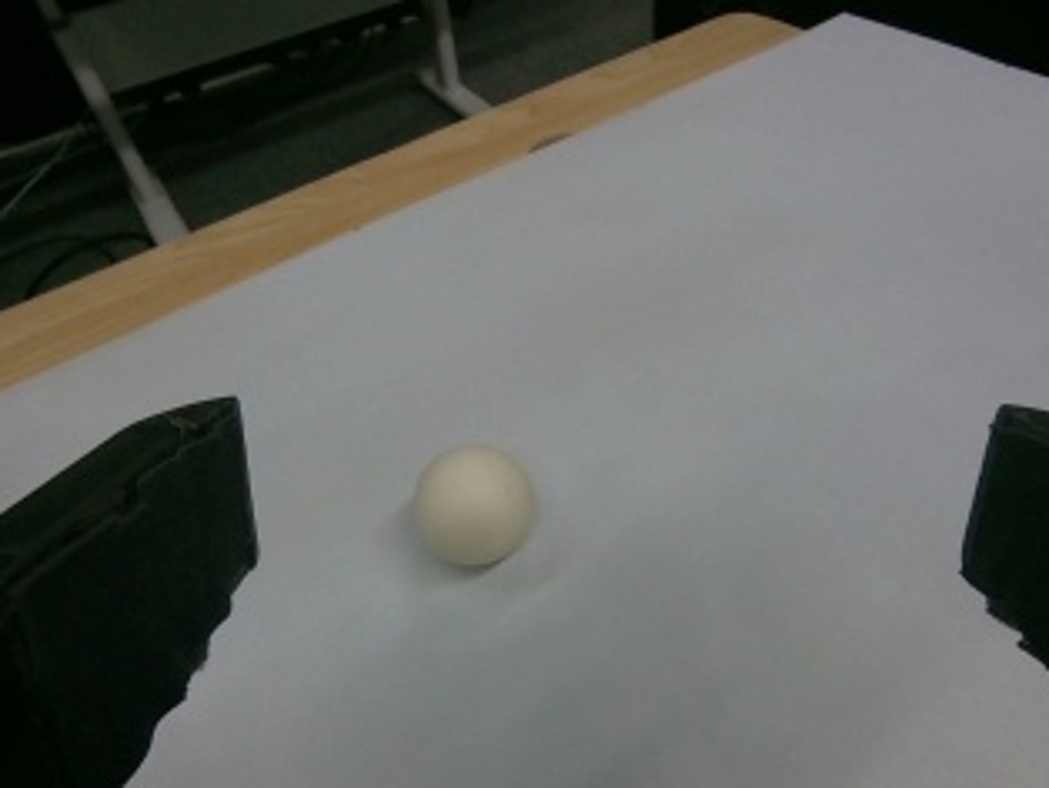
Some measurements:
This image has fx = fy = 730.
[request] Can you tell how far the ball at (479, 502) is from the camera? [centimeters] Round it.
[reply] About 23 centimeters
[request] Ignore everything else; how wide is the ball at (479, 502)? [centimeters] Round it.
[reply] About 4 centimeters
